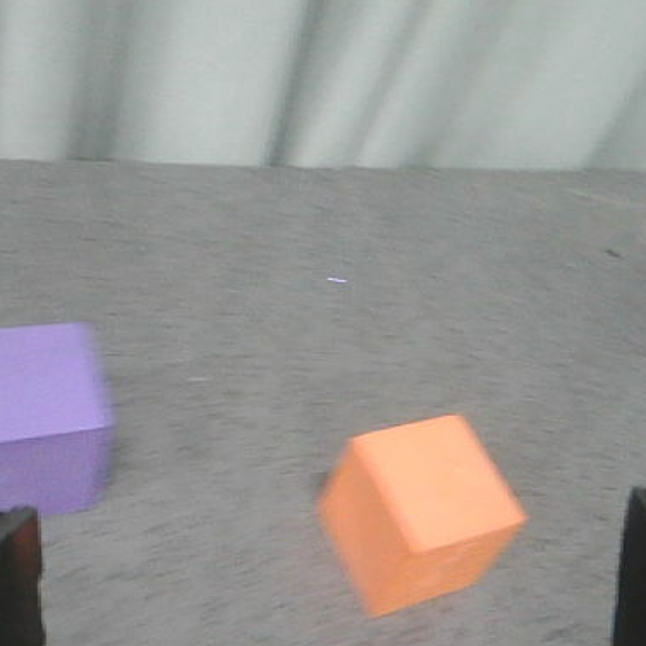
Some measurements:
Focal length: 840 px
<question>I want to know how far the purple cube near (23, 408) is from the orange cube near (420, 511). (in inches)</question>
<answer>6.6 inches</answer>
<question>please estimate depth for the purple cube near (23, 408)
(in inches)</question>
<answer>13.2 inches</answer>
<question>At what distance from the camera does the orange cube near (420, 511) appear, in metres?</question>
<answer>0.353 metres</answer>
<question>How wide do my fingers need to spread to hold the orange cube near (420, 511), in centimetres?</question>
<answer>8.3 centimetres</answer>
